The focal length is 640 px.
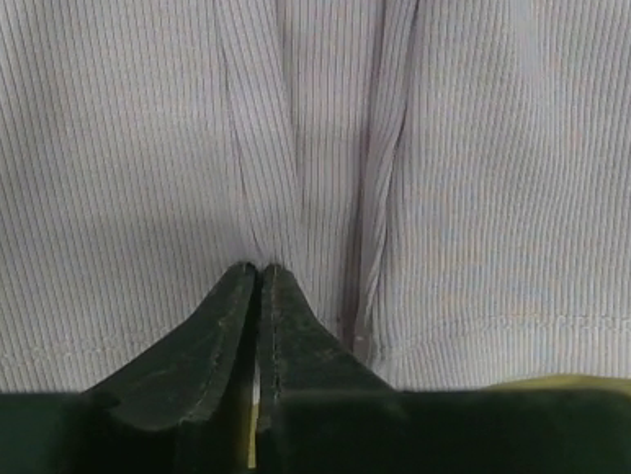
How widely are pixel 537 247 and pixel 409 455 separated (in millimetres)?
129

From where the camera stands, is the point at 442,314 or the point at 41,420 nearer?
the point at 41,420

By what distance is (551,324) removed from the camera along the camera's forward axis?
16.0 centimetres

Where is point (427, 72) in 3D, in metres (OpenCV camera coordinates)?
(0.023, -0.034, 0.131)

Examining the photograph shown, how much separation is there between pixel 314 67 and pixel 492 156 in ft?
0.143

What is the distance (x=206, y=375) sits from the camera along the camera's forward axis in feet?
0.279

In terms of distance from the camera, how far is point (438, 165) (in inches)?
5.50

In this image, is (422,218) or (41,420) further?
(422,218)

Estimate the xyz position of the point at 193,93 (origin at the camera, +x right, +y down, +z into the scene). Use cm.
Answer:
(-2.5, -2.9, 13.0)

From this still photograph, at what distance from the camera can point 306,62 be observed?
0.131 meters

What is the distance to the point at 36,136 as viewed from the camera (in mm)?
128

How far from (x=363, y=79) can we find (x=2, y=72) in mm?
72

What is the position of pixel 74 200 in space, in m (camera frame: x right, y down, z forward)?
(-0.052, -0.008, 0.135)

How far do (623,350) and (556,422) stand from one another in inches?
5.68

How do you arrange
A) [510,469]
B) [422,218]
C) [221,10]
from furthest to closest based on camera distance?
[422,218]
[221,10]
[510,469]

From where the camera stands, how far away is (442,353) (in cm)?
15.8

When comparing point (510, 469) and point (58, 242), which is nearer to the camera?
point (510, 469)

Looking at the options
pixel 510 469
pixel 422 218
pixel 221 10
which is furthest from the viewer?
pixel 422 218

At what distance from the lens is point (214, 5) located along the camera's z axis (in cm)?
12.4

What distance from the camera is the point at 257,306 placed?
0.130 metres

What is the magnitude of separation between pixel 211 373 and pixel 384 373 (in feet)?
0.255

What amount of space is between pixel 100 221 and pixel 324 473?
117 millimetres

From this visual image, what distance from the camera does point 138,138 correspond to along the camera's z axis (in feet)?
0.433
